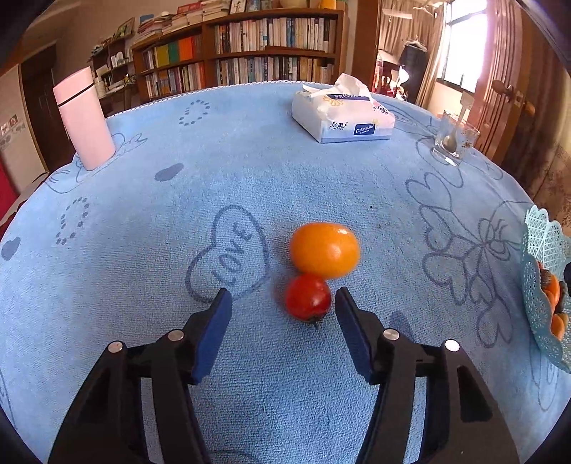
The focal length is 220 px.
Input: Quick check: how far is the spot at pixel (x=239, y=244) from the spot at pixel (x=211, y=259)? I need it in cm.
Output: 2.3
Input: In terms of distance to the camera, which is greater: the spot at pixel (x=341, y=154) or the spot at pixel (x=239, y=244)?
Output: spot at pixel (x=341, y=154)
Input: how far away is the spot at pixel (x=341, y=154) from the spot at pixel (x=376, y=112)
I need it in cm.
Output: 9.2
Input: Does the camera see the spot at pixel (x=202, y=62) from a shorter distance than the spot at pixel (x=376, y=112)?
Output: No.
